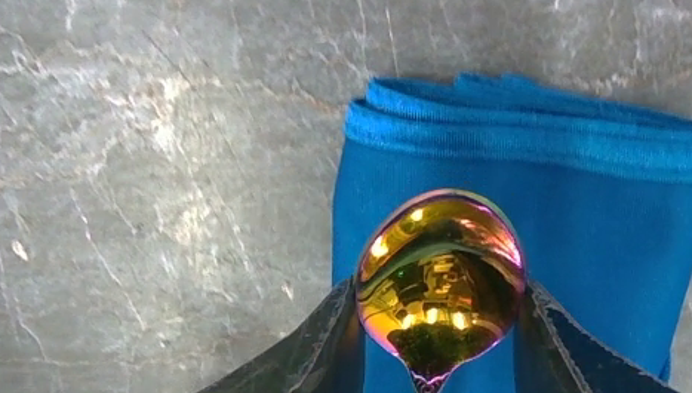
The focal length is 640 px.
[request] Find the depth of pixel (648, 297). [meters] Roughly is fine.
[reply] 0.16 m
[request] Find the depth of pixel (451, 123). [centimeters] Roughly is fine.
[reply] 15 cm
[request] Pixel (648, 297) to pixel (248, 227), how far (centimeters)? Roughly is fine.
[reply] 11 cm
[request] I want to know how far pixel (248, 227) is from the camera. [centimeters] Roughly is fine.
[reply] 18 cm
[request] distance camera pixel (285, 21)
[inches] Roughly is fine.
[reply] 7 in
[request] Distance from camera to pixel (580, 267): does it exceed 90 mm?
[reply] Yep
